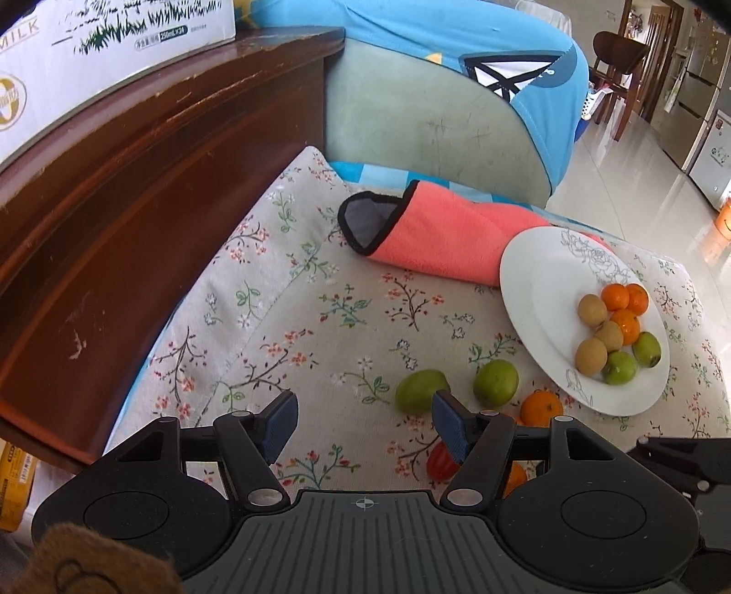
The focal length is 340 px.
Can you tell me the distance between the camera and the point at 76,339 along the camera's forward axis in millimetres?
140

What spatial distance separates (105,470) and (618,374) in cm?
30.4

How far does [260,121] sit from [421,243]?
17.8 cm

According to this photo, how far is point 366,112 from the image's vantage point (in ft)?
1.24

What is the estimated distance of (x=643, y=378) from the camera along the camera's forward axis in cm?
22.6

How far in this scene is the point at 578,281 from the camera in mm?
292

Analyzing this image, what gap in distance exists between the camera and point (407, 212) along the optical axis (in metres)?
0.29

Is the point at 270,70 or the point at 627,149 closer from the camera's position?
the point at 270,70

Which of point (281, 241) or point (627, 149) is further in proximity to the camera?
point (627, 149)

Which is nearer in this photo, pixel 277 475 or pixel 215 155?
pixel 277 475

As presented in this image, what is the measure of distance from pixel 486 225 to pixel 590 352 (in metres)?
0.15

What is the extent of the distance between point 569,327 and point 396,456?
185mm

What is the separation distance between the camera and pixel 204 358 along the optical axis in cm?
21.7

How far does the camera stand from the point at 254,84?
201 mm

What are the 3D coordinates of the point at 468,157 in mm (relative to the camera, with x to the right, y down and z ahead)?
(129, -200, 384)

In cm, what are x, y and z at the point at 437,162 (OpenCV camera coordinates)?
(9.3, -19.9, 40.4)

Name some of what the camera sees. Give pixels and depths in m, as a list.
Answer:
- dark wooden cabinet (137, 192): 0.157 m
- folded coral cloth (447, 238): 0.287 m
- white plate (520, 274): 0.277 m
- green fruit (420, 391): 0.203 m

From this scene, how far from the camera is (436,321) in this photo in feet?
0.86
